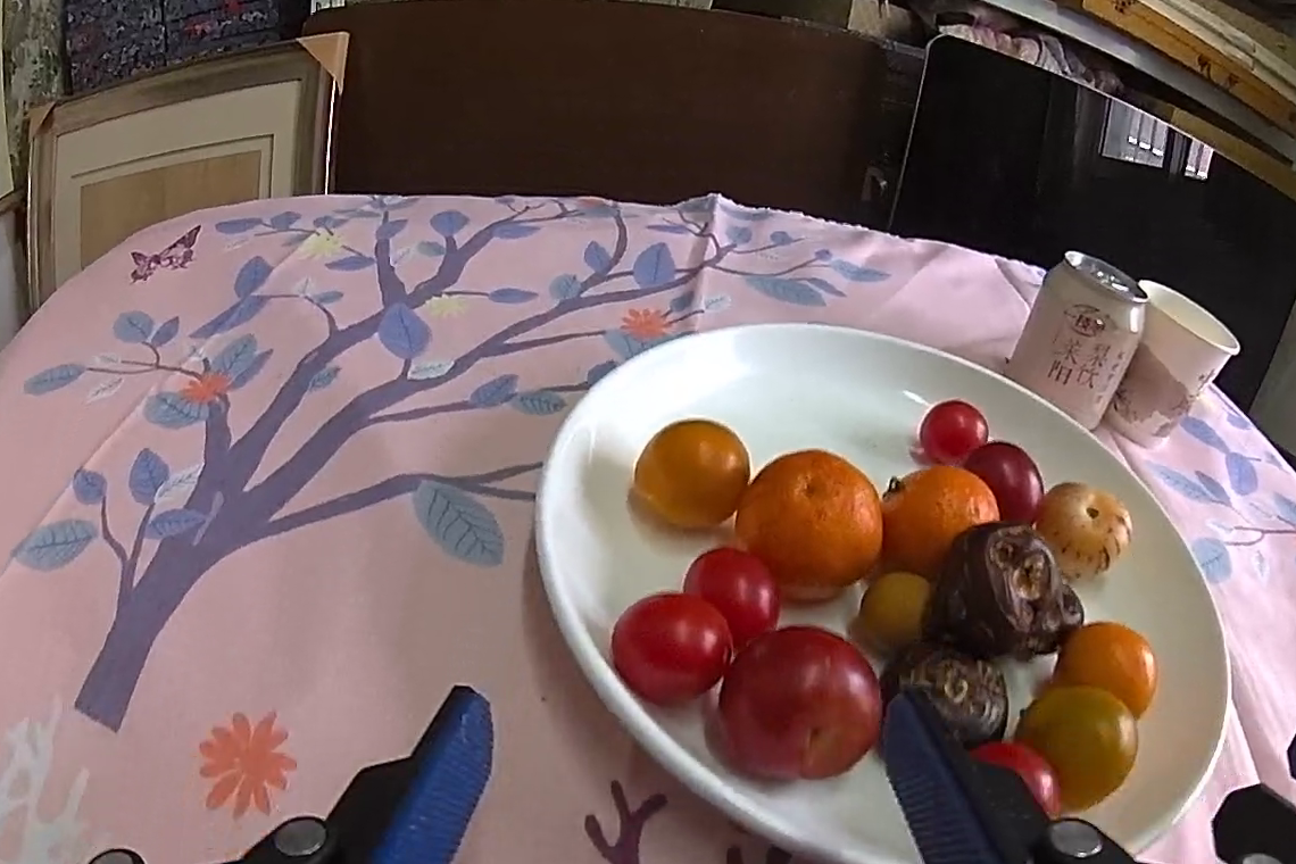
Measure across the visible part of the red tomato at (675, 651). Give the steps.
True size ≈ 2.9 cm
Opposite edges: (630, 606), (711, 687)
Size in pixels = √((711 − 630)² + (687 − 606)²) = 115 px
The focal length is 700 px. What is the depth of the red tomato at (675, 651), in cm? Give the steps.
Distance = focal length × true size ÷ size in pixels = 700 × 2.9 ÷ 115 = 17.7 cm
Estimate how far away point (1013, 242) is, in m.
0.965
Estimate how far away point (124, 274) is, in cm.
34.2
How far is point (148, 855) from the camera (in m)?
0.131
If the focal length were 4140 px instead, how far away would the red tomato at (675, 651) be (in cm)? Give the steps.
Distance = focal length × true size ÷ size in pixels = 4140 × 2.9 ÷ 115 = 104.4 cm
